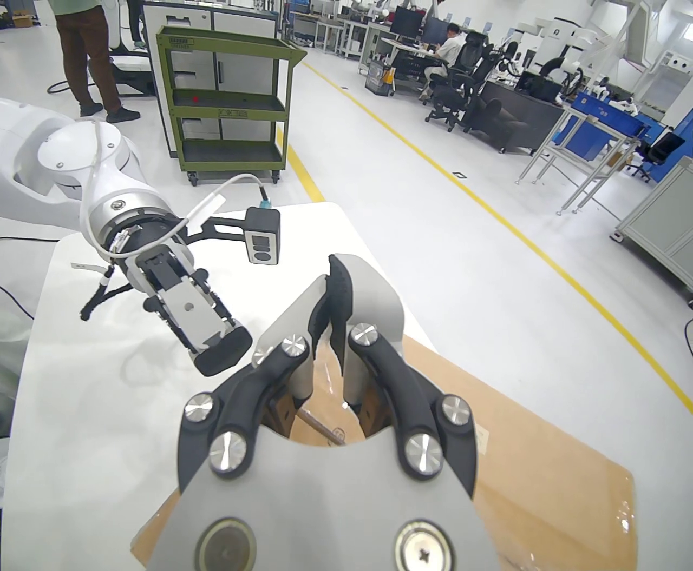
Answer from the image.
[INFO] closest to lens, the spot at (527, 62) or the spot at (270, 285): The spot at (270, 285)
[INFO] closest to lens, the spot at (557, 195) or the spot at (331, 297): The spot at (331, 297)
[INFO] the spot at (63, 139) depth (from camera): 9 inches
[INFO] depth reading for the spot at (387, 168): 83 inches
[INFO] true distance the spot at (63, 139) to the spot at (270, 285): 13 inches
[INFO] viewer distance to the spot at (107, 407): 12 inches
